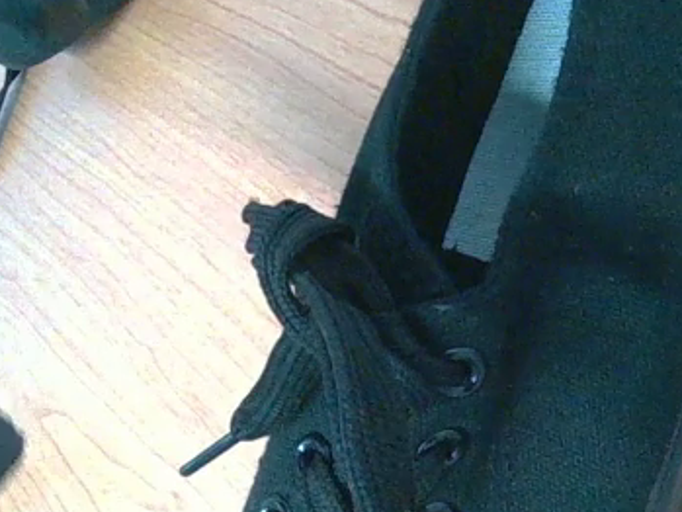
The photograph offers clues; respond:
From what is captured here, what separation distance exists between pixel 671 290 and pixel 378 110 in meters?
0.060

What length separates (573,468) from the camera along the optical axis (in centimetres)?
13.0

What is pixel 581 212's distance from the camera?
12.8cm

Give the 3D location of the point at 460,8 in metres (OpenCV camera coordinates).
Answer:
(0.021, -0.043, 0.135)

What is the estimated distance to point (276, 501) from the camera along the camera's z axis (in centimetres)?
15.0

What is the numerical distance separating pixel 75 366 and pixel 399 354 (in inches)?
8.06

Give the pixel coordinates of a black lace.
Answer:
[399,419]

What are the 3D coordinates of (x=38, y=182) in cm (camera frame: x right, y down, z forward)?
(-12.9, -3.1, 33.4)

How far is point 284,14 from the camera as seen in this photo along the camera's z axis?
253mm

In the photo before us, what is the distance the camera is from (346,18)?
0.769 ft

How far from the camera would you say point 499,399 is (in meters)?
0.133

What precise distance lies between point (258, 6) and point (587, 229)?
170 millimetres

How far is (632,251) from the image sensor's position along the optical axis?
0.126 meters

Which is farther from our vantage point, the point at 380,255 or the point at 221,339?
the point at 221,339

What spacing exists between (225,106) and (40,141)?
0.390 ft

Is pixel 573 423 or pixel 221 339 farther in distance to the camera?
pixel 221 339

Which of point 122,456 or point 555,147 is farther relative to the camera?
point 122,456

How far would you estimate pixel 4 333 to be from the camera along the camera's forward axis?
1.077 ft
